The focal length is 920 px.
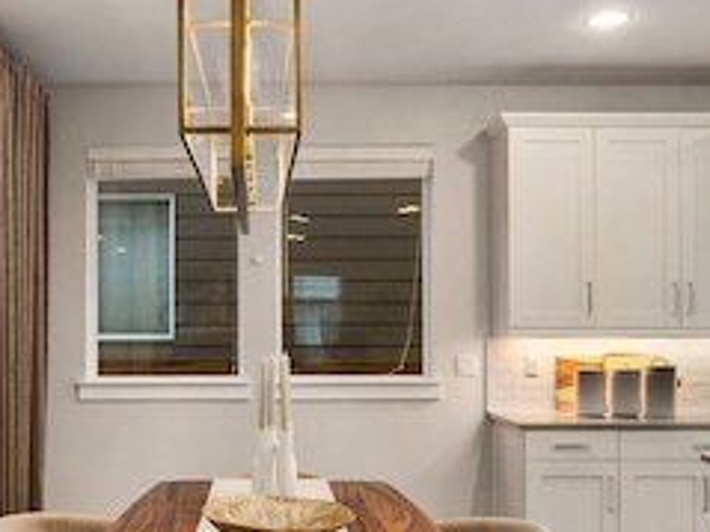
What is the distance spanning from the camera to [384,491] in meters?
3.21

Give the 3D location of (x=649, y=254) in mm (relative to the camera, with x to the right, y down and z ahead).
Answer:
(1456, -42, 4810)

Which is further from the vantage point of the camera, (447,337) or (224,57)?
(447,337)

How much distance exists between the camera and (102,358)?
4935mm

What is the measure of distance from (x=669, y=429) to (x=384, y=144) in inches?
80.6

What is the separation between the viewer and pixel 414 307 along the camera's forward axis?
5137 mm

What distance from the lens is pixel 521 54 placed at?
467cm

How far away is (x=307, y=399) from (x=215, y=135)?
2898 mm

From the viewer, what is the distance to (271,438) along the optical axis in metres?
2.50

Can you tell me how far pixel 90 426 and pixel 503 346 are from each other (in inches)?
89.3

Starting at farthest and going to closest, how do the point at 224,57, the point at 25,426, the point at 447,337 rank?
the point at 447,337
the point at 25,426
the point at 224,57

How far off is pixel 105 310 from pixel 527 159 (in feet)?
7.78

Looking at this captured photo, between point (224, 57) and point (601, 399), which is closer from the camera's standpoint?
point (224, 57)

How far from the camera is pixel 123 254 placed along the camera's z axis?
502 centimetres

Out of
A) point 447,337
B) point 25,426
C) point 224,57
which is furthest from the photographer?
point 447,337

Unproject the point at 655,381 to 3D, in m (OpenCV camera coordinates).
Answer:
(1.49, 0.60, 4.76)

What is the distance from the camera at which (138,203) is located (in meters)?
5.05

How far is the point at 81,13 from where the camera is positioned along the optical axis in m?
3.90

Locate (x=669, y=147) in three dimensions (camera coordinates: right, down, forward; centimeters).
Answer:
(156, -58, 487)

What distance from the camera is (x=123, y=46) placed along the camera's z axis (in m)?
4.32

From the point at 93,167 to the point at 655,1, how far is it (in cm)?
283

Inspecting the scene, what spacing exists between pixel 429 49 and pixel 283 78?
7.33ft
